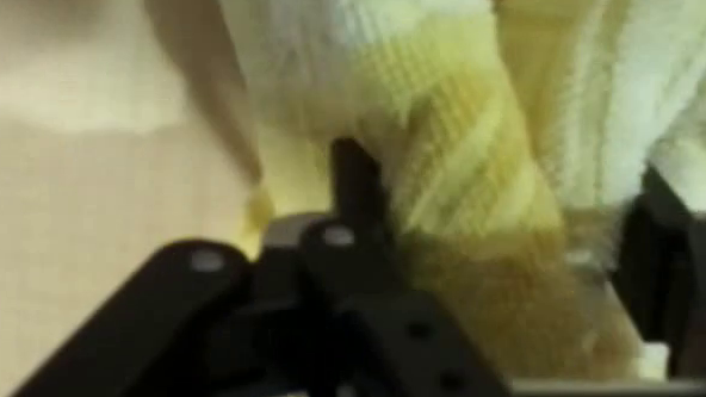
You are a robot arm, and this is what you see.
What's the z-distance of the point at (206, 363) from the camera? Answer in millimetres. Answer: 110
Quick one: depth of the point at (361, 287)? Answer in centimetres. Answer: 11
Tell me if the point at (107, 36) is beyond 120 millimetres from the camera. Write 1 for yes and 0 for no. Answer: 1
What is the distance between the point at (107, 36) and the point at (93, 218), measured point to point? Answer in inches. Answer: 2
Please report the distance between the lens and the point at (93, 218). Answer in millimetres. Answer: 218
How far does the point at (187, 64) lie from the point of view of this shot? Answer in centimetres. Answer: 20
